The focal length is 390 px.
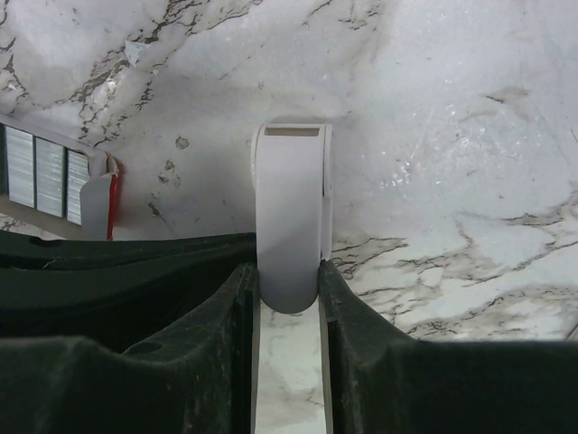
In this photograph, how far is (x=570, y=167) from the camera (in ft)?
0.462

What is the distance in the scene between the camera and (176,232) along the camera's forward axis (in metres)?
0.181

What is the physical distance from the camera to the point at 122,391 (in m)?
0.044

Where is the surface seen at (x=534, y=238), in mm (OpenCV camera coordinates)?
(100, 9, 155)

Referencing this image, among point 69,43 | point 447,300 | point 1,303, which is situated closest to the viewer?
point 1,303

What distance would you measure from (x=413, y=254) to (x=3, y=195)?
18.4cm

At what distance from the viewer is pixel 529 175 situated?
14.5 cm

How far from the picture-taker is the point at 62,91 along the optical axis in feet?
0.523

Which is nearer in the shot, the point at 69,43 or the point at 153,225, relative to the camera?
the point at 69,43

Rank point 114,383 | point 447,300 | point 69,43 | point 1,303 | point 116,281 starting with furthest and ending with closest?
point 447,300
point 69,43
point 116,281
point 1,303
point 114,383

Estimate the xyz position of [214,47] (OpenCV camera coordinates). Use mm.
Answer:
(-27, -61, 143)

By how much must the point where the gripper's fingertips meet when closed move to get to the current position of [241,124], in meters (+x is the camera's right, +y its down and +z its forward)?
(-0.019, -0.056, 0.004)

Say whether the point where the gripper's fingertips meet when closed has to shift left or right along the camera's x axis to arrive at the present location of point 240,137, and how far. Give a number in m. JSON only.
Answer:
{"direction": "left", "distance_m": 0.020}

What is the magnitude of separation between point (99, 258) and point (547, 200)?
0.163 metres

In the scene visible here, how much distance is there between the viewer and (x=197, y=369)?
6.1 cm

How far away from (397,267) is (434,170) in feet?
0.151

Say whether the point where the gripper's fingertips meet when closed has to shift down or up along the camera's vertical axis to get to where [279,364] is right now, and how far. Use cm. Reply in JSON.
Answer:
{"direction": "down", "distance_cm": 5.9}

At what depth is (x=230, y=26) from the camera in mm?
139

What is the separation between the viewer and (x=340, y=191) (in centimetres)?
15.9

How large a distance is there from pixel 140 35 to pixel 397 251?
5.19 inches

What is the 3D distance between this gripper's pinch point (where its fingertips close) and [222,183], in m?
0.047

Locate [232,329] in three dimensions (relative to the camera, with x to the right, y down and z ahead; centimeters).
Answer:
(-1.3, 2.6, 8.9)

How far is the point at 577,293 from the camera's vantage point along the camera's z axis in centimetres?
16.3

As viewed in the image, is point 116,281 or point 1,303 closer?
point 1,303

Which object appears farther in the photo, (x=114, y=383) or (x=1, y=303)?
(x=1, y=303)

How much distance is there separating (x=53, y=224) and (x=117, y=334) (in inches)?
3.77

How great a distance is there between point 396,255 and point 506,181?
0.052 m
